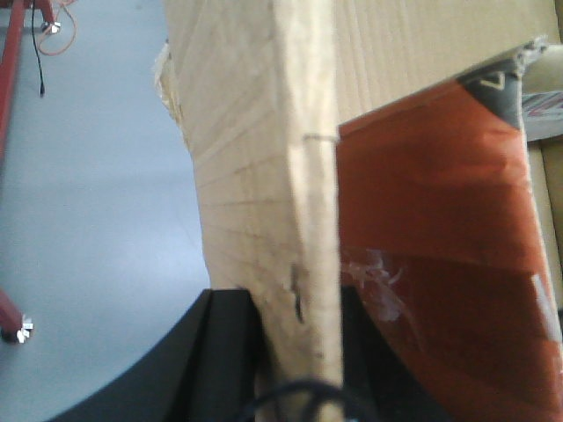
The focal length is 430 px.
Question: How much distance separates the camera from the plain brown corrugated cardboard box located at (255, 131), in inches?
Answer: 4in from the camera.

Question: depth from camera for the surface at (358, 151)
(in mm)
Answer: About 203mm from the camera.

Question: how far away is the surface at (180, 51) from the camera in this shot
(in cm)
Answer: Approximately 19cm.

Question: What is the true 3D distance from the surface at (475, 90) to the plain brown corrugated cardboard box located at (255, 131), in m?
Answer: Best guess: 0.07m.

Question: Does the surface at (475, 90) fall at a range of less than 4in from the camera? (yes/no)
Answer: No

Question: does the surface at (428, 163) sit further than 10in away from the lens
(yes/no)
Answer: No

